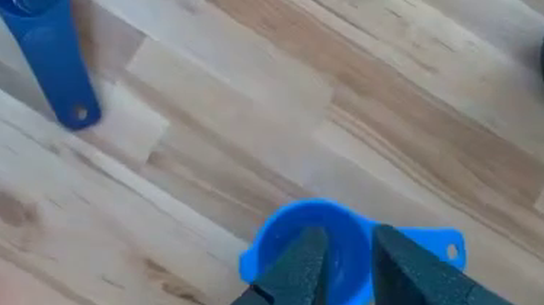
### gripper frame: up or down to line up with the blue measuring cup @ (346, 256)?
down

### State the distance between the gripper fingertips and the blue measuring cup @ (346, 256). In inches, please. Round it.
8 inches

